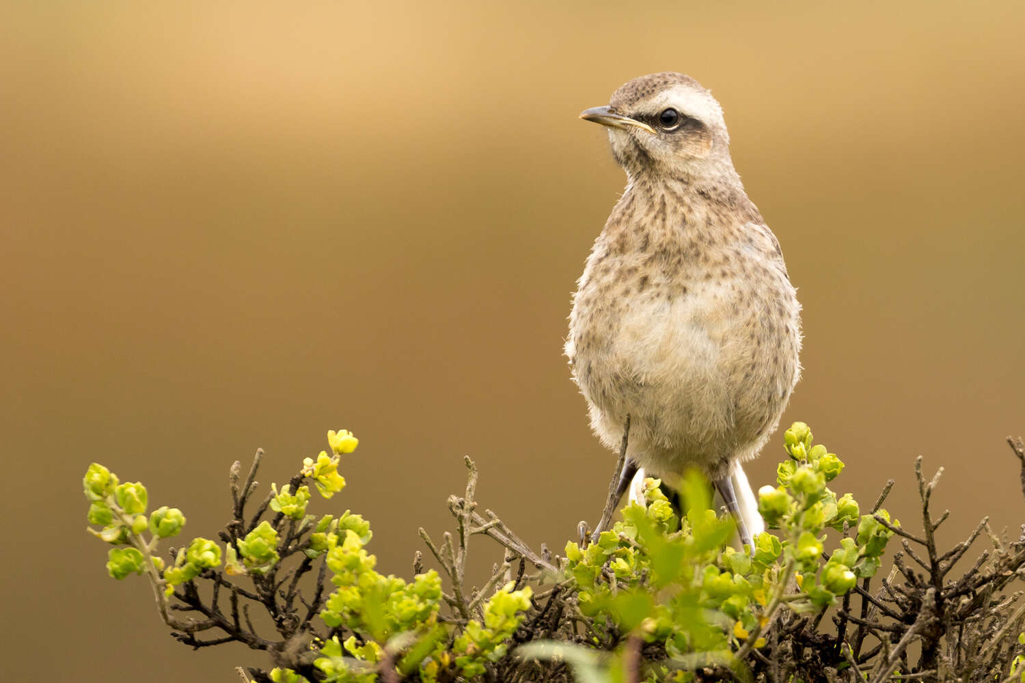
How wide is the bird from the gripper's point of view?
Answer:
approximately 7.1 cm
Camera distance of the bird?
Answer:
approximately 46.8 cm
